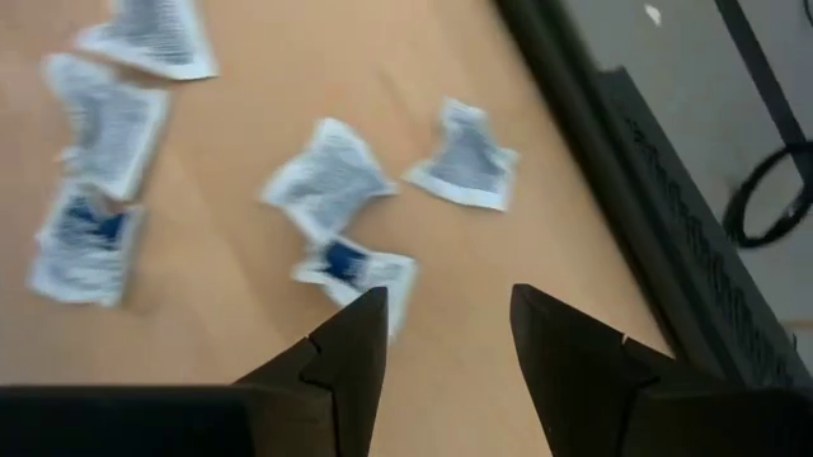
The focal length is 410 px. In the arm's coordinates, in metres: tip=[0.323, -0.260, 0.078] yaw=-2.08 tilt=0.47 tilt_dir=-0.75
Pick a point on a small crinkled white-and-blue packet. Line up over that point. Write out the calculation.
Small crinkled white-and-blue packet: at (348, 268)
Spot straight below the gripper: (409, 288)
Error right in the image ≈ -0.026 m
Error up in the image ≈ 0.008 m
Image right, in the arm's axes = (cos(yaw), sin(yaw)) = (cos(-2.08), sin(-2.08)) = (-0.487, -0.873)
Image up, in the arm's axes = (-sin(yaw), cos(yaw)) = (0.873, -0.487)
Move = error right * image right + error up * image up = -0.026 * (-0.487, -0.873) + 0.008 * (0.873, -0.487) = (0.020, 0.019) m
New position = tip + move = (0.323, -0.260) + (0.020, 0.019) = (0.343, -0.241) m
Length of the move = sqrt(0.020^2 + 0.019^2) = 0.028 m
Lined up before the move (within 0.02 m)? 0.028 >= 0.02, so no
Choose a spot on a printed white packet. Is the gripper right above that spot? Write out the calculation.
Printed white packet: at (320, 188)
Spot straight below the gripper: (409, 288)
Error right in the image ≈ -0.038 m
Error up in the image ≈ 0.042 m
Image right, in the arm's axes = (cos(yaw), sin(yaw)) = (cos(-2.08), sin(-2.08)) = (-0.487, -0.873)
Image up, in the arm's axes = (-sin(yaw), cos(yaw)) = (0.873, -0.487)
Move = error right * image right + error up * image up = -0.038 * (-0.487, -0.873) + 0.042 * (0.873, -0.487) = (0.055, 0.013) m
New position = tip + move = (0.323, -0.260) + (0.055, 0.013) = (0.378, -0.247) m
Length of the move = sqrt(0.055^2 + 0.013^2) = 0.057 m
Lined up (within 0.02 m)? 0.057 >= 0.02, so no
